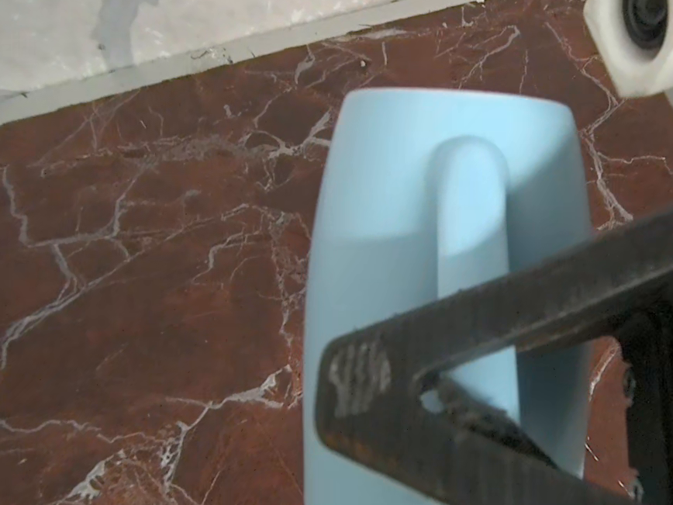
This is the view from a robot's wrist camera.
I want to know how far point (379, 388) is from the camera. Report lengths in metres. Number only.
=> 0.077
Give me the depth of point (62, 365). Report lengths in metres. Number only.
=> 0.328
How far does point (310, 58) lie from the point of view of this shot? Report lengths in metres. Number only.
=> 0.423
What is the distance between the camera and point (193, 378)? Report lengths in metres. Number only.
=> 0.320
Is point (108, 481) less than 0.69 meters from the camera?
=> Yes
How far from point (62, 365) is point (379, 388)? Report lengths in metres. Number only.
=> 0.294
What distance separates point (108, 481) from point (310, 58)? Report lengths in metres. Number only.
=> 0.291
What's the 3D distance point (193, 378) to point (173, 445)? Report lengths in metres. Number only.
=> 0.034
